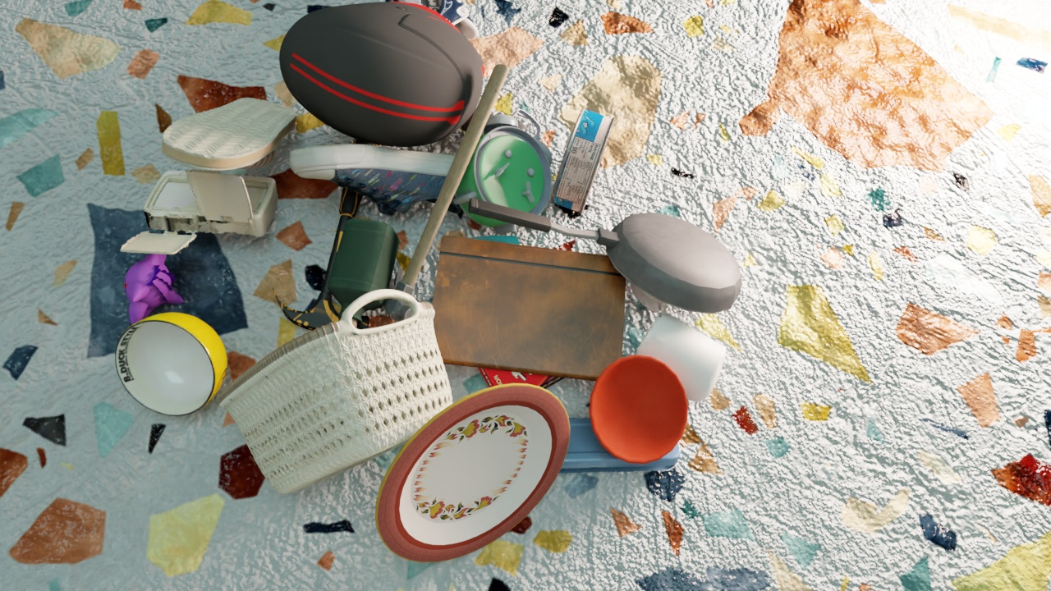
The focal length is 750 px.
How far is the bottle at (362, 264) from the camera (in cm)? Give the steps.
Edges: (364, 218), (342, 310)
Physical span parallel to the image plane ≈ 11.2 cm
Span in pixels = √((364 - 342)² + (310 - 218)²) = 95 px
Depth = focal length × physical span / span in pixels = 750 × 11.2 / 95 = 88.4 cm
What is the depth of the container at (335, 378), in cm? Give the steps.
Edges: (240, 433), (434, 312)
Physical span parallel to the image plane ≈ 23.7 cm
Span in pixels = √((434 - 240)² + (433 - 312)²) = 229 px
Depth = focal length × physical span / span in pixels = 750 × 23.7 / 229 = 77.6 cm
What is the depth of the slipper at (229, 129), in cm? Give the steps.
Edges: (166, 155), (295, 112)
Physical span parallel to the image plane ≈ 16.6 cm
Span in pixels = √((295 - 166)² + (155 - 112)²) = 136 px
Depth = focal length × physical span / span in pixels = 750 × 16.6 / 136 = 91.5 cm
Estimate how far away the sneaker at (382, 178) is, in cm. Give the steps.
Edges: (289, 166), (442, 183)
Physical span parallel to the image plane ≈ 19.4 cm
Span in pixels = √((442 - 289)² + (183 - 166)²) = 154 px
Depth = focal length × physical span / span in pixels = 750 × 19.4 / 154 = 94.5 cm
